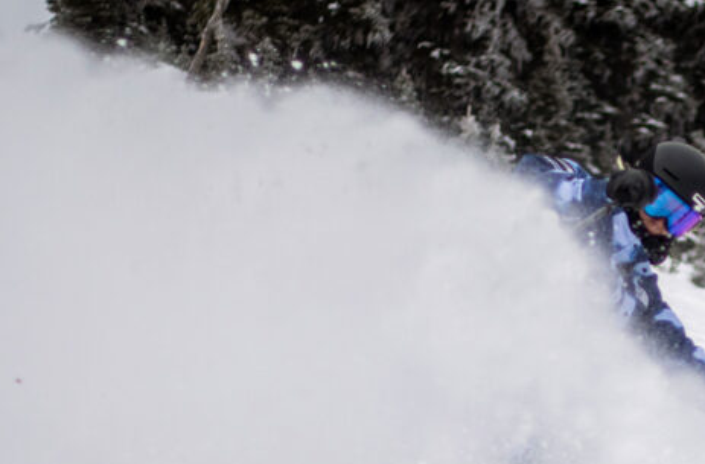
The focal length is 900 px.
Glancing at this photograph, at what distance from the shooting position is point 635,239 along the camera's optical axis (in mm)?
4120

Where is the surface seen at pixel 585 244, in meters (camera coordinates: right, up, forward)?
(1.08, -0.06, 4.09)

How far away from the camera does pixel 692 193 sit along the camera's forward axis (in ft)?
13.1

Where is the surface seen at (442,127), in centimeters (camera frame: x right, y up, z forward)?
(190, 222, 1892)

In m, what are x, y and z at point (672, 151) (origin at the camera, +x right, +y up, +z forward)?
(1.50, 0.38, 4.07)

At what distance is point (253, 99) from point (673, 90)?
21431mm

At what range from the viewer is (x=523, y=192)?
4.22m

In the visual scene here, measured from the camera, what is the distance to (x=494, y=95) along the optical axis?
2030cm

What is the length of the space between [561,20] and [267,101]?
62.4ft

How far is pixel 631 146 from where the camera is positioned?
430 cm

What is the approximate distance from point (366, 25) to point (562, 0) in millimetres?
6853

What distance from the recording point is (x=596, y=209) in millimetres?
4173

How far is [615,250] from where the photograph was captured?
13.4 ft

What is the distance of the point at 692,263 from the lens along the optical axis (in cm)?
1448

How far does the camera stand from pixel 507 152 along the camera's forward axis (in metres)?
17.5
